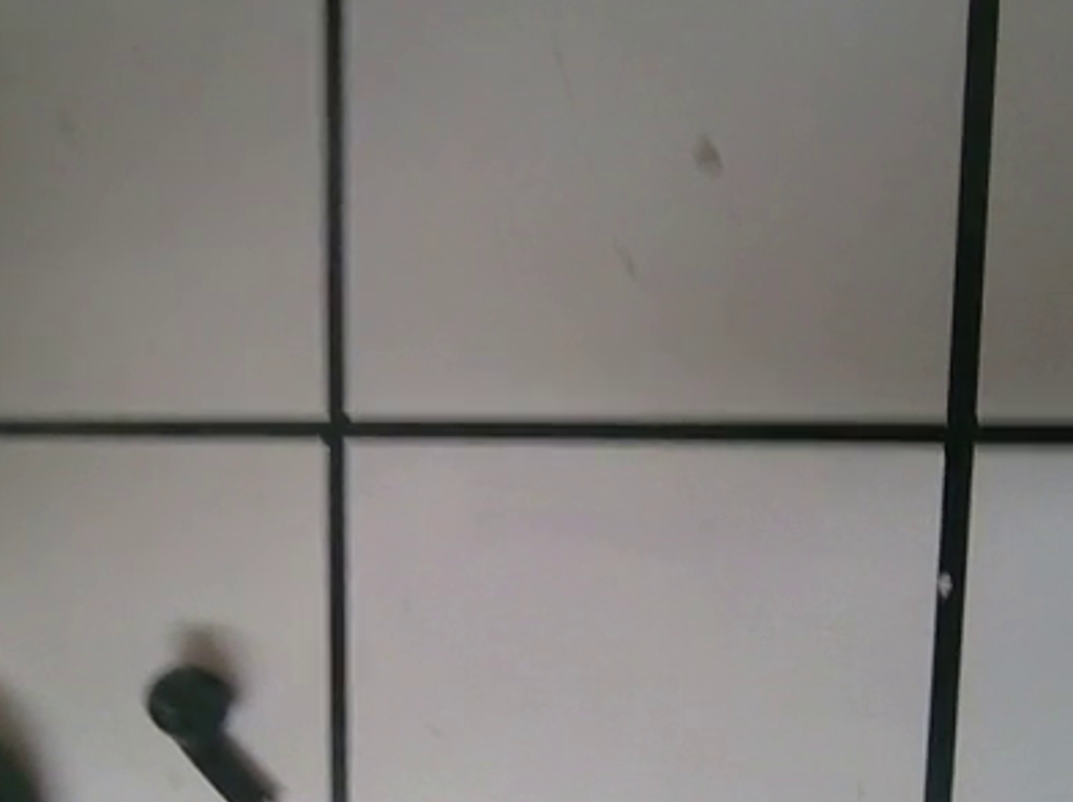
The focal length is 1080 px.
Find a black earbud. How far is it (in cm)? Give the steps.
Pixel: (187, 696)
Edge pixels: (163, 674), (273, 791)
Size in the image = √((273 - 163)² + (791 - 674)²) = 161 px
True size ≈ 3.0 cm
Distance from the camera = focal length × true size / size in the image = 1080 × 3.0 / 161 = 20.1 cm
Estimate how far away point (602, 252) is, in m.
0.169
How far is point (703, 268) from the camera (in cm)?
16.5
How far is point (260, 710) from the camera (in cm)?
20.0
